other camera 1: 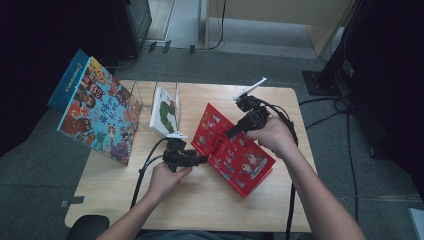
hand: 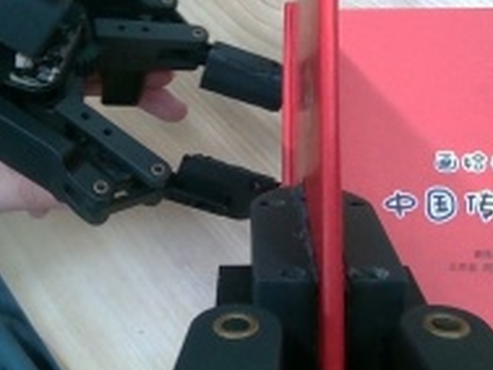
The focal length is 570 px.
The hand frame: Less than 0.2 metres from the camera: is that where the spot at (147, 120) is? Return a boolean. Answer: False
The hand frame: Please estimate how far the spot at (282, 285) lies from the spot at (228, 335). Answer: 0.012 metres
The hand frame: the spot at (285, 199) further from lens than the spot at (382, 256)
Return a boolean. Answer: True
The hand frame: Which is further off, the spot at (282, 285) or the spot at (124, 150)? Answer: The spot at (124, 150)
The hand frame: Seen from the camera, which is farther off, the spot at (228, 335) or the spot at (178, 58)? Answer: The spot at (178, 58)
